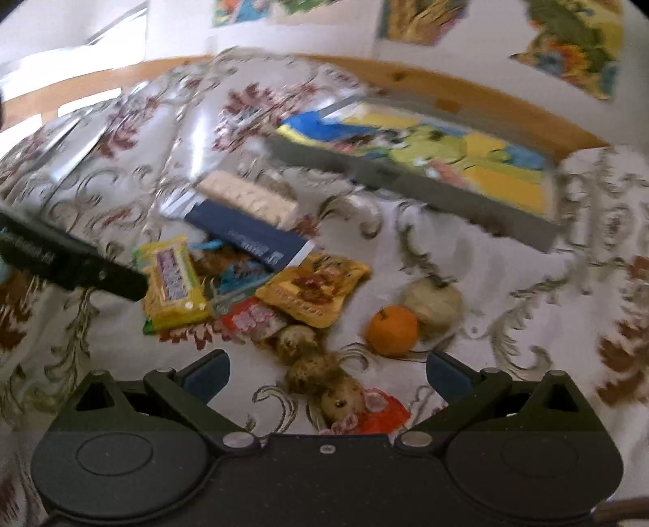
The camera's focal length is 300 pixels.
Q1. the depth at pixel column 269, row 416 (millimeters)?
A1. The depth is 161 mm.

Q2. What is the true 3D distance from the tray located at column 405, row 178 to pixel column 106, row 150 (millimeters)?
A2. The distance is about 397 mm.

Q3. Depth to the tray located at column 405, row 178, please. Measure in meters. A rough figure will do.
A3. Somewhere near 0.28 m.

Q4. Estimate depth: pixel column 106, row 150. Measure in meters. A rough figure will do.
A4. About 0.31 m.

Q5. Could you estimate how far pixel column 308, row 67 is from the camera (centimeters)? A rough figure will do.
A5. Looks like 45 cm.

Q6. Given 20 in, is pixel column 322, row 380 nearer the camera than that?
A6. Yes.

